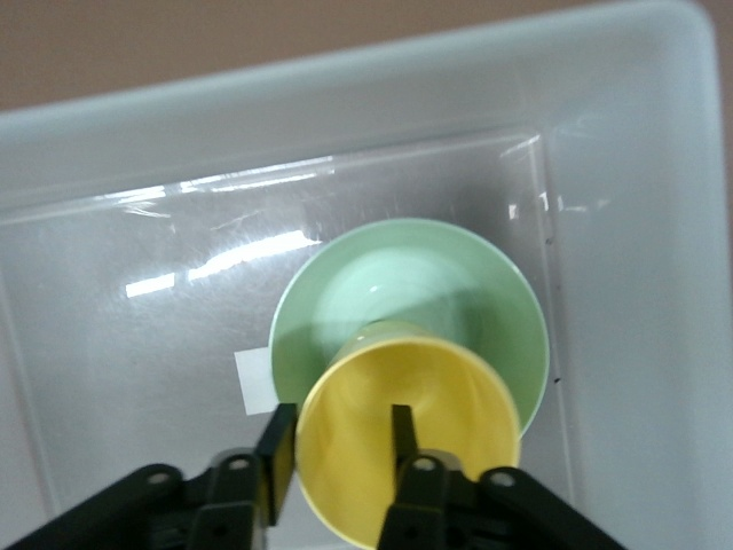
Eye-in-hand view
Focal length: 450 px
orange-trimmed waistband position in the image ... can't see any orange-trimmed waistband
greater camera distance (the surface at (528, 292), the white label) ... the white label
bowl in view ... YES
